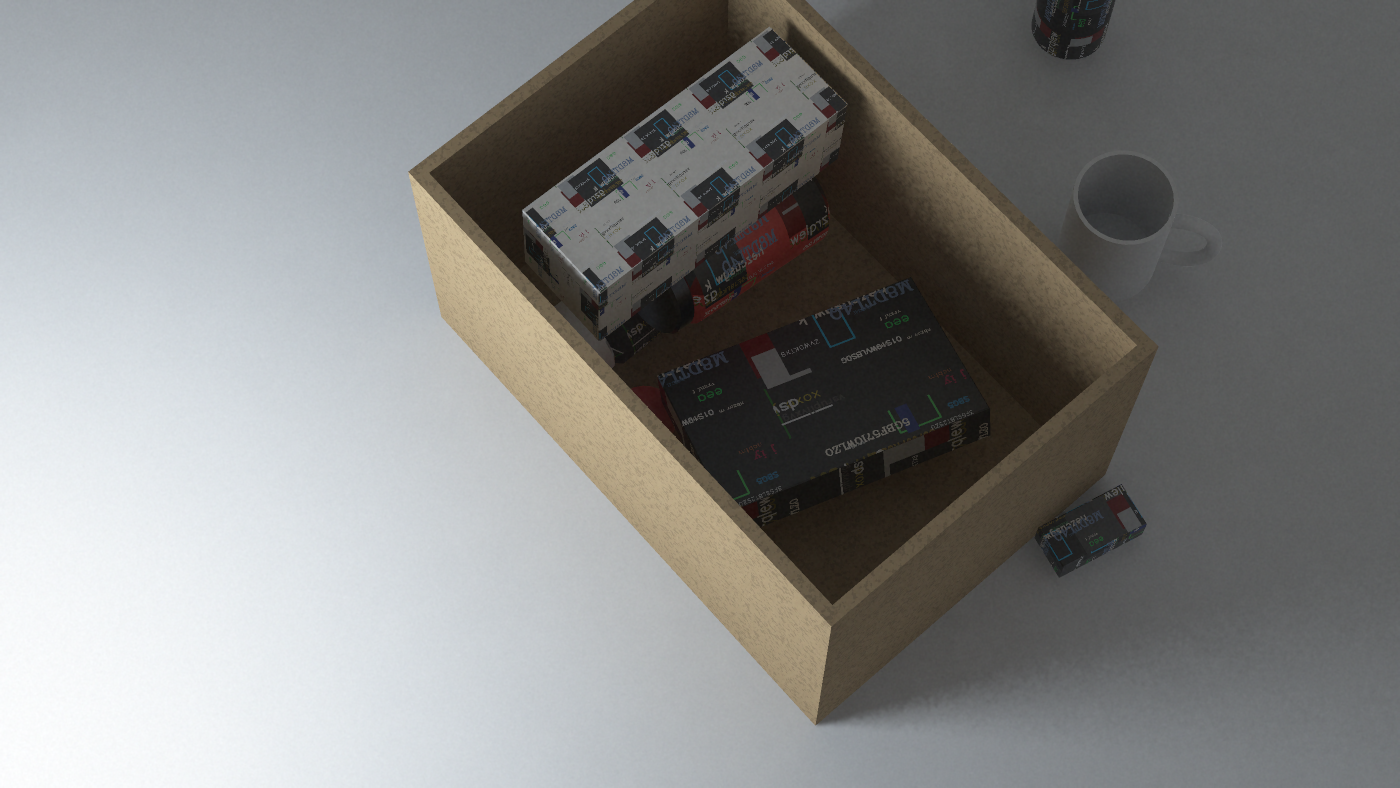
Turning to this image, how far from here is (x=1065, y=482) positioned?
1.67 meters

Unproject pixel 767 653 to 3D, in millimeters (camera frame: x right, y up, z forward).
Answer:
(43, -164, 1659)

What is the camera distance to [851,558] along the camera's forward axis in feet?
5.66

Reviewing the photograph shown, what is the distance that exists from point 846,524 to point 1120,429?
0.19m

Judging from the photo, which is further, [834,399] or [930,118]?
[930,118]

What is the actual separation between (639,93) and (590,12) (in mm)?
180

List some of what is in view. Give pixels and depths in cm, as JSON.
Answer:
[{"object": "box", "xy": [683, 183], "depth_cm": 159.6}]

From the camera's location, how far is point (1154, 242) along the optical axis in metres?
1.72

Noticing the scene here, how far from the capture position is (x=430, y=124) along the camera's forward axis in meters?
1.85

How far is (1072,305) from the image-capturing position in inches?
62.34

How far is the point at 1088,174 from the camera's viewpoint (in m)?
1.74

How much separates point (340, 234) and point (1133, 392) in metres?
0.57

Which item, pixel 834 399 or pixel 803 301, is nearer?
pixel 834 399

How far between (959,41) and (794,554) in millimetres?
404

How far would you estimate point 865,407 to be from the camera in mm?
1667

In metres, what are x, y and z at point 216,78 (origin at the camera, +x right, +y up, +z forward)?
(-0.342, 0.223, 1.860)

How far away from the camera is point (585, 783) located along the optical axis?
1671mm
